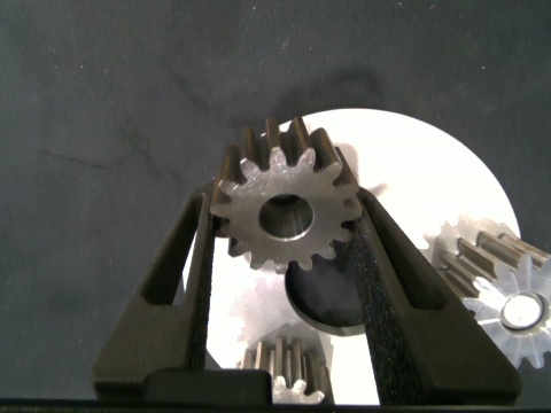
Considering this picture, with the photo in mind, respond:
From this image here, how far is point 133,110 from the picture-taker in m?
0.151

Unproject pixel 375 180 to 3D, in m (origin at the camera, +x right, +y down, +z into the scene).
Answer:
(0.038, -0.010, 0.146)

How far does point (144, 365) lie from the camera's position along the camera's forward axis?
65mm

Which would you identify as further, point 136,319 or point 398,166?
point 398,166

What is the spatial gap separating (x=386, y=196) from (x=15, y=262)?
168 mm

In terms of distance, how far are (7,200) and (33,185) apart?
15mm

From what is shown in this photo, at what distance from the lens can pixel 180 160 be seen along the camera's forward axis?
0.508ft

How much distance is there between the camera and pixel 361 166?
0.145 meters

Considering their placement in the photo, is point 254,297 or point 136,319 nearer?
point 136,319

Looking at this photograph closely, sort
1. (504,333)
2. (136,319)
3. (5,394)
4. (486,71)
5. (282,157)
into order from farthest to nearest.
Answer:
(5,394) → (486,71) → (504,333) → (282,157) → (136,319)

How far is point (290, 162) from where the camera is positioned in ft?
0.332

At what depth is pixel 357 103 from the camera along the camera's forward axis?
0.151 m

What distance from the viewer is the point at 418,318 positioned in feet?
0.253

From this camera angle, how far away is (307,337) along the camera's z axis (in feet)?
0.506

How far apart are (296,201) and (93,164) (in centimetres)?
9.5

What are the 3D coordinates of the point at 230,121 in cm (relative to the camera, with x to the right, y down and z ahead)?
(-1.9, -3.5, 15.2)

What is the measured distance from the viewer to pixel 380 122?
14.1 cm

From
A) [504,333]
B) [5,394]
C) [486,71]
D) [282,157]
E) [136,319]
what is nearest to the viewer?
[136,319]

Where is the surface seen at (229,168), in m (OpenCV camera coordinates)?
(-0.013, -0.011, 0.105)

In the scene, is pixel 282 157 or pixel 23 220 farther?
pixel 23 220

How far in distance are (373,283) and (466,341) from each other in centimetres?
2.6

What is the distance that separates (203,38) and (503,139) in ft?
0.411

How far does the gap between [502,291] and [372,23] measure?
10.6 centimetres
